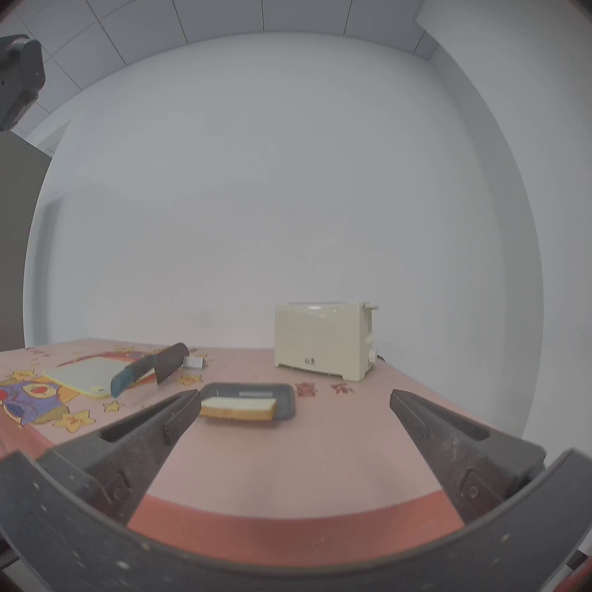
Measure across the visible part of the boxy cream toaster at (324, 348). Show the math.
Real size ≈ 14.5 cm
Endpoints: (324, 373), (326, 302)
Size in the image = √((326 - 324)² + (373 - 302)²) = 71 px
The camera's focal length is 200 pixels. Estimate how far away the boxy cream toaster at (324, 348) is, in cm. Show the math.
Depth = focal length · real size / size in the image = 200 · 14.5 / 71 = 40.8 cm
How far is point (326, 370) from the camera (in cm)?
39.3
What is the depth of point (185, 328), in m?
0.662
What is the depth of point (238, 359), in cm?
56.5
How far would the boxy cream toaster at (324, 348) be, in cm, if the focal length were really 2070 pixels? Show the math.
Depth = focal length · real size / size in the image = 2070 · 14.5 / 71 = 422.7 cm
